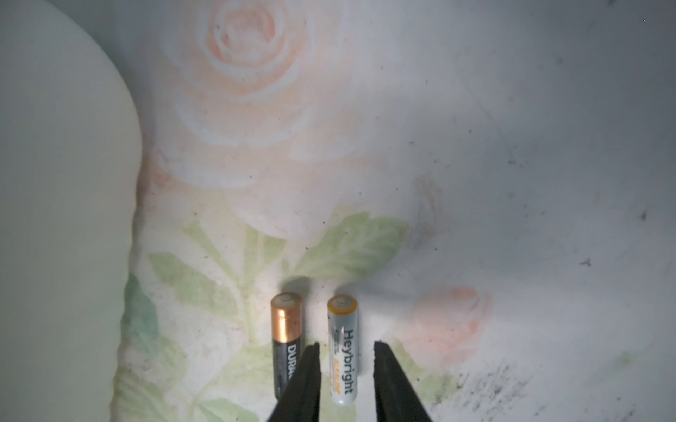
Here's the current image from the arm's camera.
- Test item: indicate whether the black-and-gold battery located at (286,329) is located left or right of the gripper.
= left
